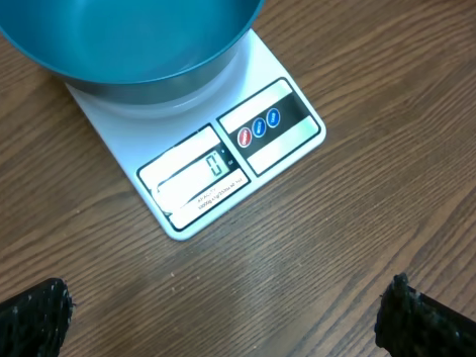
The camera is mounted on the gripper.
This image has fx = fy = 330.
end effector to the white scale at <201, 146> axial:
16.5 cm
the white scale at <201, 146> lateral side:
left
